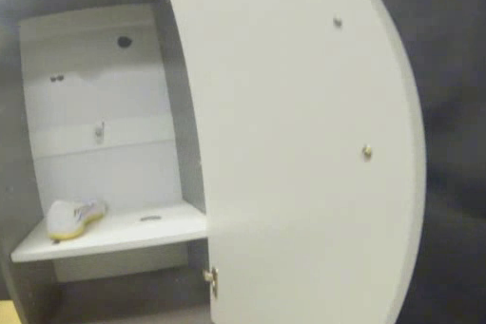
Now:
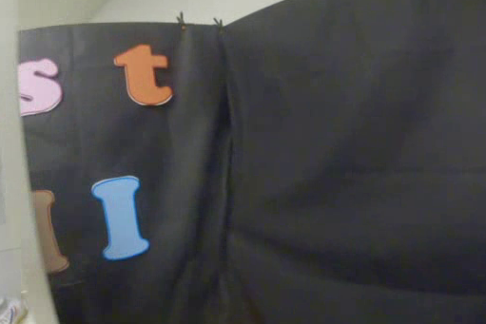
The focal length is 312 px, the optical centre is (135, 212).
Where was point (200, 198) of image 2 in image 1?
hidden
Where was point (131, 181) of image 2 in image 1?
hidden
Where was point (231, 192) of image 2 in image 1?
hidden
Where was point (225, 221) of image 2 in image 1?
hidden
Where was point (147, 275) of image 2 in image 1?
hidden
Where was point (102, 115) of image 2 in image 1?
hidden
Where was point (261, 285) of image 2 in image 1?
hidden
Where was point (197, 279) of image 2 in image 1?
hidden
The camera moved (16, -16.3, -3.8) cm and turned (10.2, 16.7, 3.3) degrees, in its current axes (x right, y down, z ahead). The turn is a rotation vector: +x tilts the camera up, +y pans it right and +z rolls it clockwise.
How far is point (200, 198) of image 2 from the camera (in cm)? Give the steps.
Match in image 1: hidden, so can't triangulate
Depth ≈ 110.6 cm
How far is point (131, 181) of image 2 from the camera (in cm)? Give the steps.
Match in image 1: hidden, so can't triangulate
Depth ≈ 104.2 cm
